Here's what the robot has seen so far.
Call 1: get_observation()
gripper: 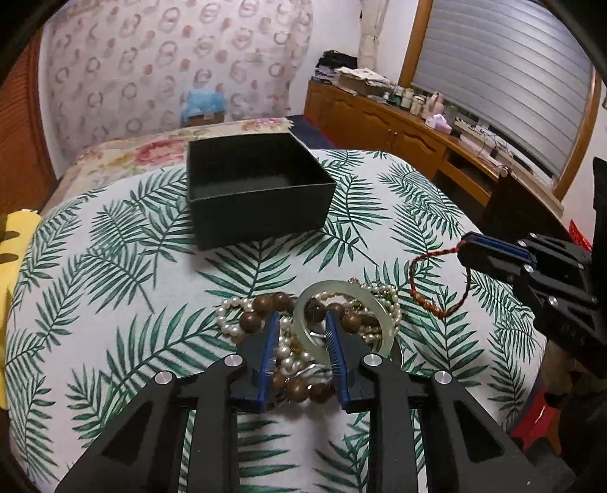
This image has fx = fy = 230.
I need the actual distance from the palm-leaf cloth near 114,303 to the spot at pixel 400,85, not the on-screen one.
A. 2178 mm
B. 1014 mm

A

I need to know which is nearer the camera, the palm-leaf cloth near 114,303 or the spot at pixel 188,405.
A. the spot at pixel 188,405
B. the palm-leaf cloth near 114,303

A

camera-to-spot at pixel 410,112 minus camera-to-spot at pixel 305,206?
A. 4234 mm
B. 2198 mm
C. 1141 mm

C

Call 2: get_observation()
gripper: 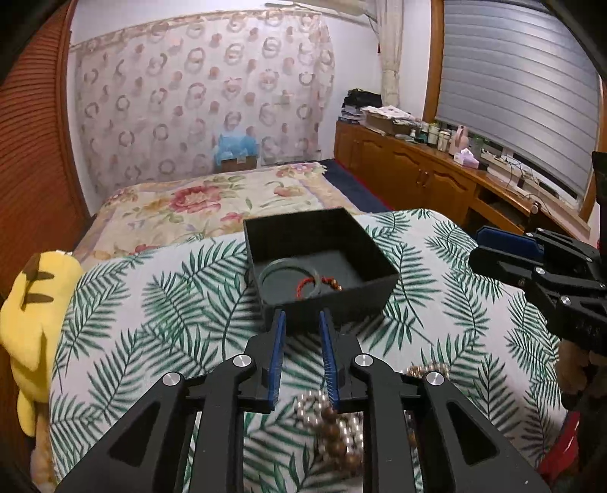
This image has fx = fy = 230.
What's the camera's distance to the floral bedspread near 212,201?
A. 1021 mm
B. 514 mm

A

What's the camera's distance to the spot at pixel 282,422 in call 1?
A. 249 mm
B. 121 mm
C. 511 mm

B

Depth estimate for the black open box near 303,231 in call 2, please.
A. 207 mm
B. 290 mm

B

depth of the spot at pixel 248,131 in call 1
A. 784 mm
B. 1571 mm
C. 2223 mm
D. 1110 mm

D

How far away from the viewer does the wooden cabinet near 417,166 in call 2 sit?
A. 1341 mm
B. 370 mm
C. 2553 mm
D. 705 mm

A

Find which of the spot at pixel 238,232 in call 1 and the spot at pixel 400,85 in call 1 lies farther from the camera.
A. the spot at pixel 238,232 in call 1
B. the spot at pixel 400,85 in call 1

B

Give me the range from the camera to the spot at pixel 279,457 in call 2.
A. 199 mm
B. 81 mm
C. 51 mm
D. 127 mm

D

